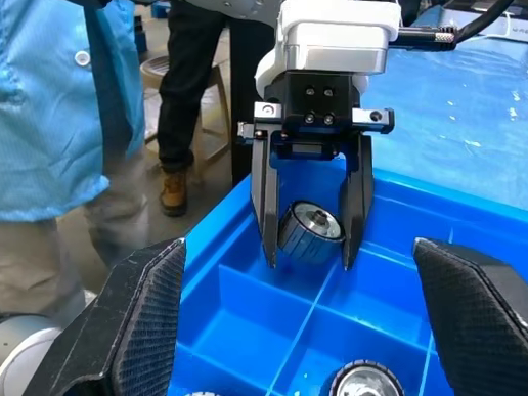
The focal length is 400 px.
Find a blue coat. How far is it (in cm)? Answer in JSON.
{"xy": [17, 138], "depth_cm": 46.5}
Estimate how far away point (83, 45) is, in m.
0.471
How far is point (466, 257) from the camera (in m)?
0.082
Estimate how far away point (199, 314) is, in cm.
21.3
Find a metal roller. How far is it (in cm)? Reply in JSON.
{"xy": [311, 233], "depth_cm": 21.6}
